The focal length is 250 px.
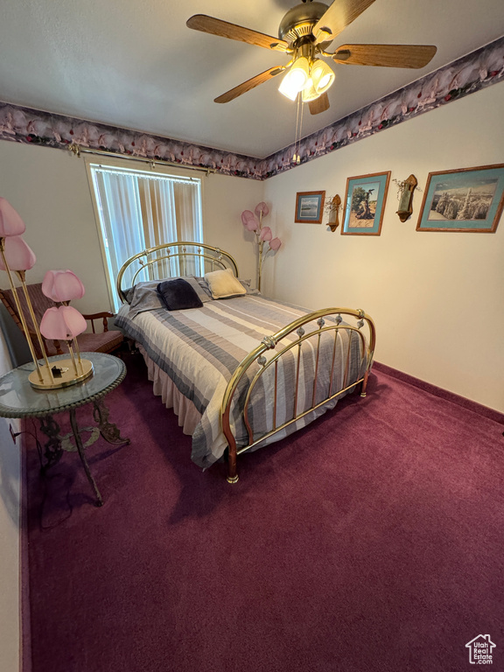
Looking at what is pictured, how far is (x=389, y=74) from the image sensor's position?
6.42 feet

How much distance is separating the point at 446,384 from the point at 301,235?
2.38 m

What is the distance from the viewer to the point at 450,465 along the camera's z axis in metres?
1.69

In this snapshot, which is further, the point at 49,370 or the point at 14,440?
the point at 14,440

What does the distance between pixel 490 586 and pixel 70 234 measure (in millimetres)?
3993

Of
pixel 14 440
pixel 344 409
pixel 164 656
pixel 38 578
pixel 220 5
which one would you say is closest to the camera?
pixel 164 656

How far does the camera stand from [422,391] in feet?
8.01

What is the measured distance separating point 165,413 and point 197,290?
149 centimetres

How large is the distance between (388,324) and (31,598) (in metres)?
3.09

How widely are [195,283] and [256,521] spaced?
2.49 meters

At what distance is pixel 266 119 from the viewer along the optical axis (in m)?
2.56

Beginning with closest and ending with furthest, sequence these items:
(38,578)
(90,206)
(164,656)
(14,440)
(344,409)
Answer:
1. (164,656)
2. (38,578)
3. (14,440)
4. (344,409)
5. (90,206)

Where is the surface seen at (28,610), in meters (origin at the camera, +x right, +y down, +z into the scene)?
(-0.89, 1.09, 1.00)

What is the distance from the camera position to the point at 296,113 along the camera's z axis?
244 centimetres

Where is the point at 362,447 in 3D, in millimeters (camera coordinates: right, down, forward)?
(799, 805, 1830)

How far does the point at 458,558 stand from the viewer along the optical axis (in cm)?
121

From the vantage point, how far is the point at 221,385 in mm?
1448

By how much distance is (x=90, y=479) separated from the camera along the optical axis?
1.39m

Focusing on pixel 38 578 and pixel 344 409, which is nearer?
pixel 38 578

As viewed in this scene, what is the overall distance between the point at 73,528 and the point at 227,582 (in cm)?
83

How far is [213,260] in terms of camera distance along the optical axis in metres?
3.67

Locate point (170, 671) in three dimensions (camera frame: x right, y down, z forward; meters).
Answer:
(-0.28, 1.16, 0.88)

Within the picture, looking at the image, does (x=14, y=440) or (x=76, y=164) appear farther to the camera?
(x=76, y=164)
